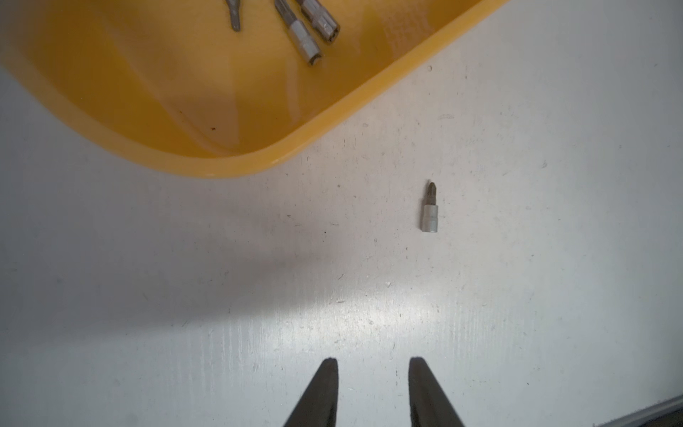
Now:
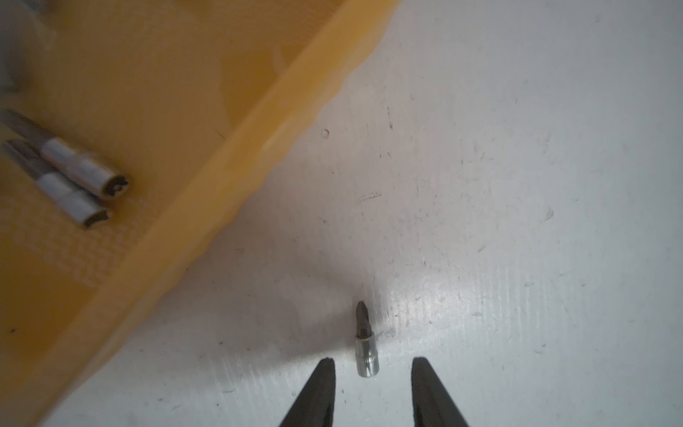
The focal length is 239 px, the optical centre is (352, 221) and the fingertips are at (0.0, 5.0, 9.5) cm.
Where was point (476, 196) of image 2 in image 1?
[506, 138]
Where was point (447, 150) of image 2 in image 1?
[494, 103]
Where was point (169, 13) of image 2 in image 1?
out of view
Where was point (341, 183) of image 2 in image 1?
[432, 102]
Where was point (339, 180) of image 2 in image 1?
[432, 100]
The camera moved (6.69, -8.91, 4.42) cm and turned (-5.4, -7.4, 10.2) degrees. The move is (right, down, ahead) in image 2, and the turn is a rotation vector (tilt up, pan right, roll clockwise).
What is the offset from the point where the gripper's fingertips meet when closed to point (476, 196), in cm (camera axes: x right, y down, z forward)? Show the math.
Same point in image 1: (506, 138)
Lens distortion: small
With the camera's turn undone = (506, 138) rotated by (5.4, 7.4, -10.2) degrees = (540, 69)
Disparity in y = 69 - 196 = -127 px
Pixels from centre = 69 - 221 = -152 px
Depth = (focal length × move down - pixels from centre × move ahead) / disparity = (239 × (-8.91) - (-152) × 4.42) / (-127) = (-2129.49 - (-671.84)) / (-127) = -1457.65 / (-127) = 11.5 cm
Right of the camera = (x - centre x) × depth / focal length = (476 - 352) × 11.5 / 239 = 6.0 cm
Down from the camera = (y - centre y) × depth / focal length = (196 - 221) × 11.5 / 239 = -1.2 cm
From the fingertips = (right, down, depth) - fingertips = (6.0, -1.2, 11.5) - (0.0, 5.0, 9.5) = (6.0, -6.2, 2.0) cm
If I closed now, would that point be between the fingertips? no
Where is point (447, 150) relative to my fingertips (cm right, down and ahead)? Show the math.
Same point in image 1: (494, 103)
Lens distortion: small
With the camera's turn undone = (494, 103) rotated by (5.4, 7.4, -10.2) degrees = (520, 31)
Disparity in y = 31 - 150 = -119 px
Pixels from centre = 31 - 221 = -190 px
Depth = (focal length × move down - pixels from centre × move ahead) / disparity = (239 × (-8.91) - (-190) × 4.42) / (-119) = (-2129.49 - (-839.8)) / (-119) = -1289.69 / (-119) = 10.8 cm
Right of the camera ≈ 4.3 cm
Down from the camera ≈ -3.0 cm
From the fingertips = (right, down, depth) - fingertips = (4.3, -3.0, 10.8) - (0.0, 5.0, 9.5) = (4.3, -8.0, 1.3) cm
If I closed now, would that point be between the fingertips? no
